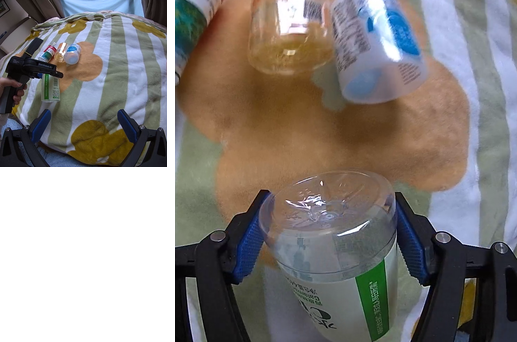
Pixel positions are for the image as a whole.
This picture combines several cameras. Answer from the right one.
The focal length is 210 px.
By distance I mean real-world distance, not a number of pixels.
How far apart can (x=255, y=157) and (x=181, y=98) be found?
7.8 centimetres

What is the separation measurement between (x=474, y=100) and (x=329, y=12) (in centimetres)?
18.1

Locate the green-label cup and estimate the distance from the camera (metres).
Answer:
(341, 269), 0.080 metres

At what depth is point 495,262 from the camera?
62 millimetres

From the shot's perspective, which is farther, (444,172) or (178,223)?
(444,172)

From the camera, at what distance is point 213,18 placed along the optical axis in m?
0.119

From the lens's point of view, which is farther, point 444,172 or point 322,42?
point 444,172

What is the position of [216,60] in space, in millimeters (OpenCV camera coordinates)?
(-99, -82, 127)

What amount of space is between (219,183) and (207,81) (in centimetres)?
7.8

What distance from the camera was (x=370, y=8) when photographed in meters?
0.109

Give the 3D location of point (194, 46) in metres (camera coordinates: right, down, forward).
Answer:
(-0.104, -0.081, 0.101)

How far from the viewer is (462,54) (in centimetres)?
19.9

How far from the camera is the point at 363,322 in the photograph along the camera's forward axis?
0.093m

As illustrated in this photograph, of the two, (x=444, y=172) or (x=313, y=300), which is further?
(x=444, y=172)

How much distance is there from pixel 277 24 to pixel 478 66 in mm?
240

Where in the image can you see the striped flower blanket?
[366, 135]

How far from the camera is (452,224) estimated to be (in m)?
0.191

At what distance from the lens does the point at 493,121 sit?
215 millimetres

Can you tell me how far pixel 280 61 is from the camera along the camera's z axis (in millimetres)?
127
